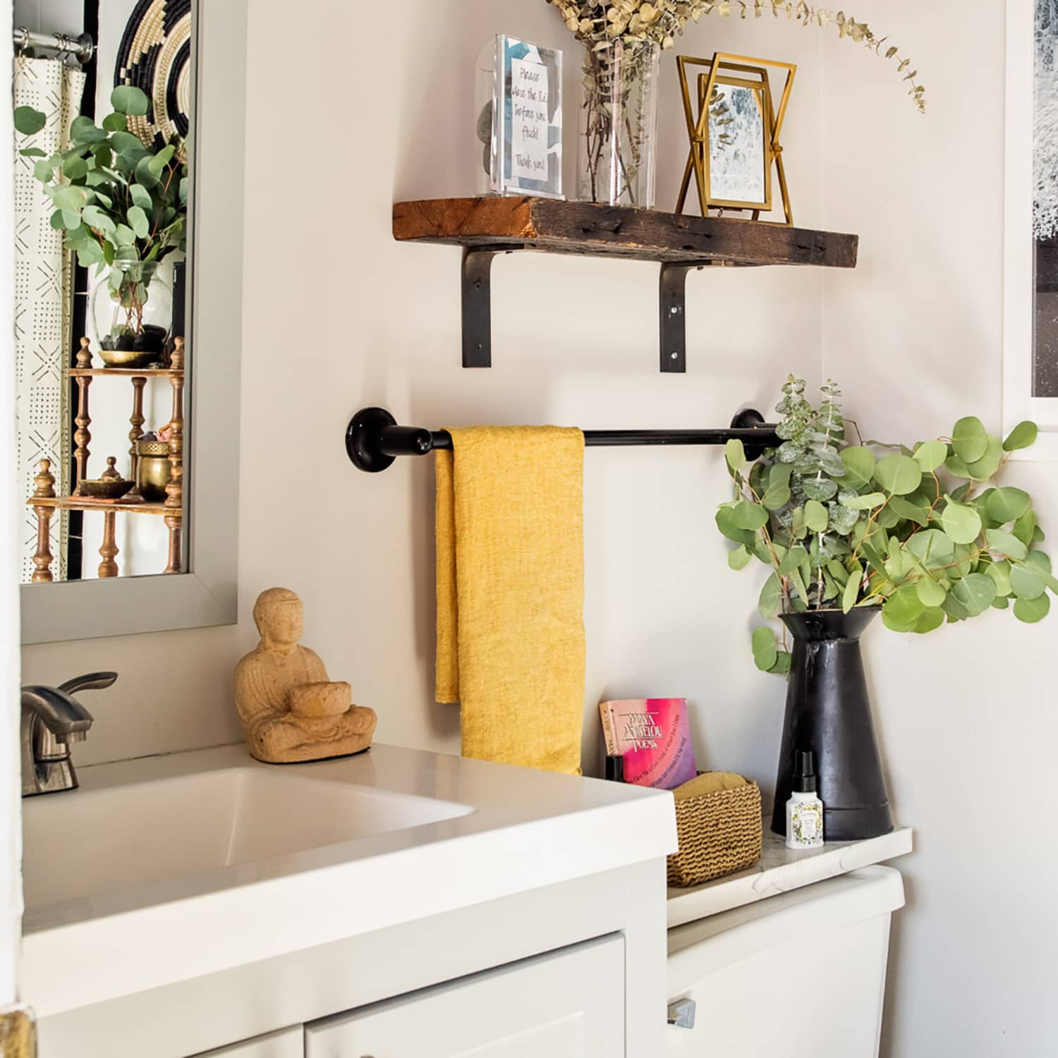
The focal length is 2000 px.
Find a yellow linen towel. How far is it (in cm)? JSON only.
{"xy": [512, 592], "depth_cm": 230.5}
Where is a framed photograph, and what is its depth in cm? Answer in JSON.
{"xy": [734, 133], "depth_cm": 253.8}
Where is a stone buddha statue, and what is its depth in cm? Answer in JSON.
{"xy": [294, 692], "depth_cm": 207.5}
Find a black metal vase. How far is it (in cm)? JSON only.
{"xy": [833, 726], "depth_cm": 259.2}
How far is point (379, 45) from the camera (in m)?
2.288
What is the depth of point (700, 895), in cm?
234.4
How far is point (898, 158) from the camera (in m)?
2.727
